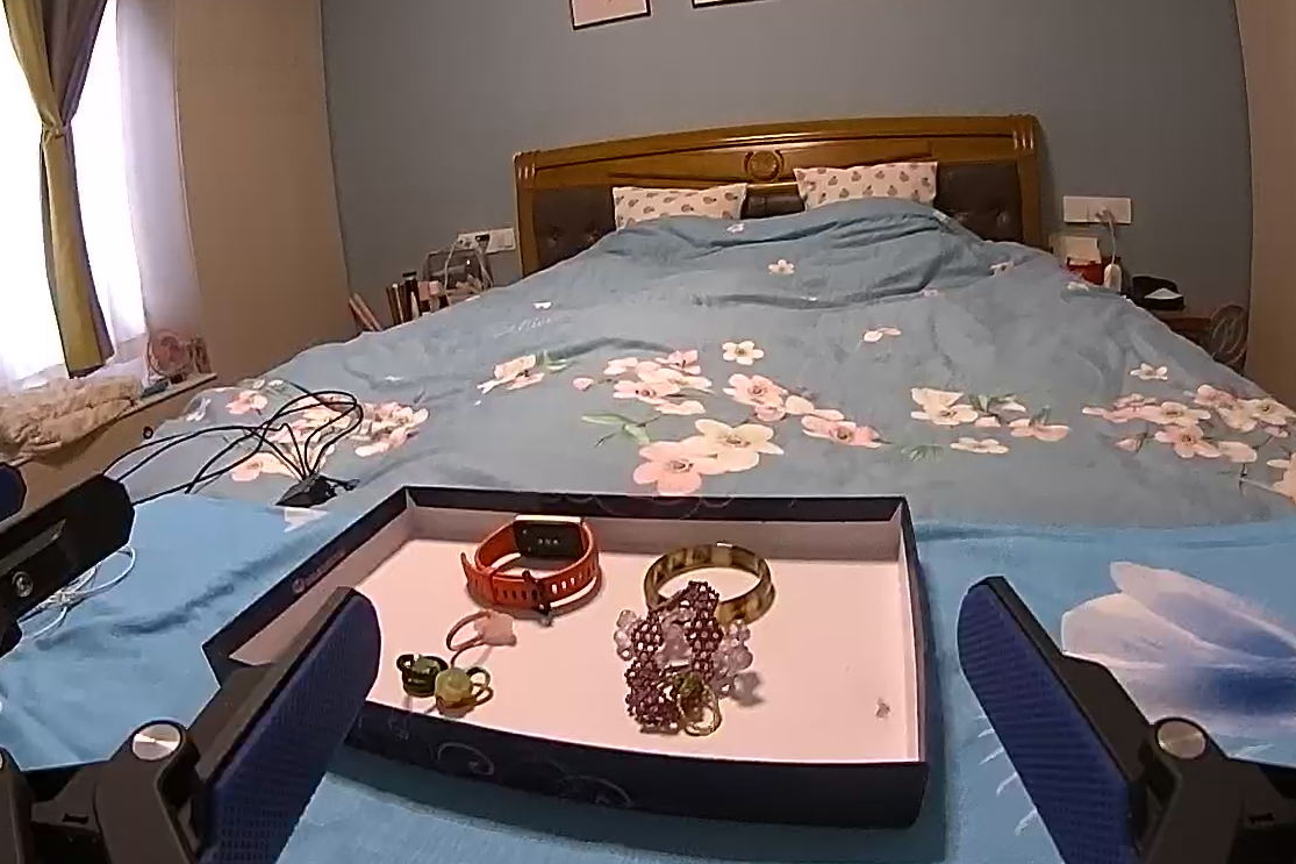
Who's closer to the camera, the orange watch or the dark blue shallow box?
dark blue shallow box
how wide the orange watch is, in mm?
70
